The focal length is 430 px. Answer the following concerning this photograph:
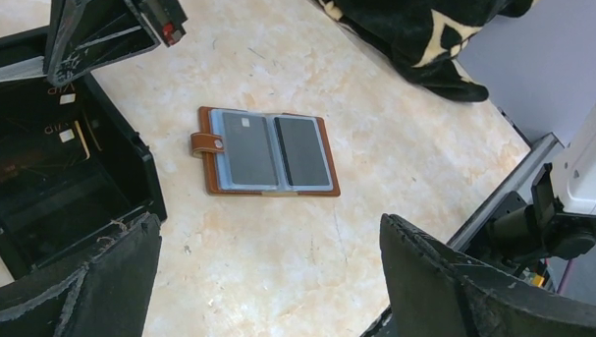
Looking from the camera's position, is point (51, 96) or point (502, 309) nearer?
point (502, 309)

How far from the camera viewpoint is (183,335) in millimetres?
348

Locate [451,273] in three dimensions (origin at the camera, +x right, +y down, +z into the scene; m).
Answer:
(0.033, 0.023, 0.094)

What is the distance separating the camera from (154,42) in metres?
0.29

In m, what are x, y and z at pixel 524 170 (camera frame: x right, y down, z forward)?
(0.358, 0.003, 0.694)

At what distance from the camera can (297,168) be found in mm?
471

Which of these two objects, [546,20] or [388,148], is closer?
[388,148]

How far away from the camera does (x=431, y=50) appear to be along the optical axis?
2.010 feet

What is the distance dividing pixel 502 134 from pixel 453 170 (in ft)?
0.54

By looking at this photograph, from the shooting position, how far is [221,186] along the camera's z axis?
0.42 m

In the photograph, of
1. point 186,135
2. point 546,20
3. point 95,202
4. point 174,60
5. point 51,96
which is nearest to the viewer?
point 51,96

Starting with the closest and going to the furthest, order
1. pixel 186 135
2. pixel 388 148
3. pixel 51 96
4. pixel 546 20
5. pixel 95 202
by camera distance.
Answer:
pixel 51 96 → pixel 95 202 → pixel 186 135 → pixel 388 148 → pixel 546 20

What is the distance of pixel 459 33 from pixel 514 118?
0.29 metres

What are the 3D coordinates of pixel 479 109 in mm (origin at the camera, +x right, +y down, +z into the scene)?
(297, -97, 717)

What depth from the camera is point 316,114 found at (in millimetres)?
538

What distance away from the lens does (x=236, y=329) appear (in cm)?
37.1

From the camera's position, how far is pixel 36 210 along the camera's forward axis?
333 mm

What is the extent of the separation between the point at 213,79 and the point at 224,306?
0.25m

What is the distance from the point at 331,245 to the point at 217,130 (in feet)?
0.57

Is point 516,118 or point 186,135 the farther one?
point 516,118

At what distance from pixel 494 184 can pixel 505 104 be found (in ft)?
0.80

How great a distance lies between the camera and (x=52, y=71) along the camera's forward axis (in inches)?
10.86
